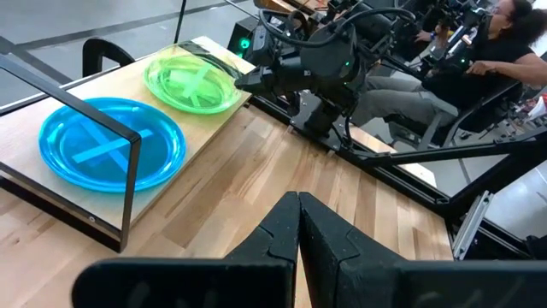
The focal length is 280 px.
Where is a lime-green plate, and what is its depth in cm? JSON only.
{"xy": [185, 85], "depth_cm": 49.5}
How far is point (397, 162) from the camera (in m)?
0.609
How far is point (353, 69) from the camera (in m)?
0.418
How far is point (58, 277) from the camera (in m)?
0.273
